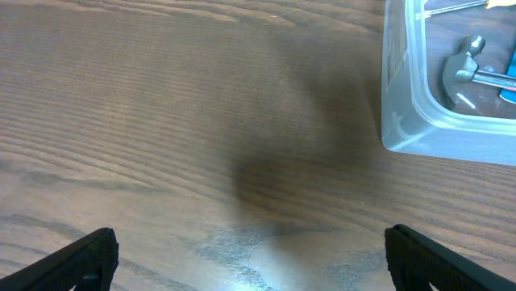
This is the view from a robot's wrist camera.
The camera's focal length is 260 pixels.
**Is the container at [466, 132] left or right of the robot hand?**
Horizontally, the container is offset from the gripper to the right.

**Can you tell how far the container is from the camera? Roughly is fine.**
The range from the camera to the container is 13 centimeters.

**For alignment with the container, how much vertical motion in the tool frame does the gripper need? Roughly is fine.**
For the arm to point straight at the container, its up/down shift in the gripper's own frame is 2 centimeters up.

